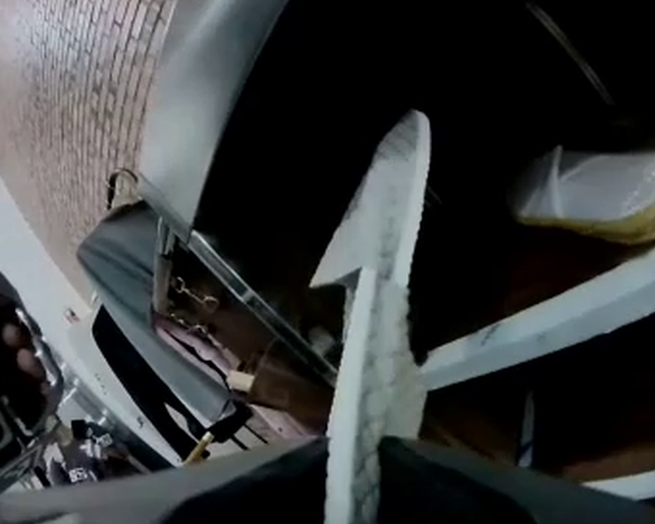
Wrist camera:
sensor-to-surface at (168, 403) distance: 33.8 inches.
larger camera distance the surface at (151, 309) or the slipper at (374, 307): The surface at (151, 309).
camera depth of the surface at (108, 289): 22.2 inches.
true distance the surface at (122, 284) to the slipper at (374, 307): 26.8 inches.
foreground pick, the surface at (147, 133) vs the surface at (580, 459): The surface at (147, 133).
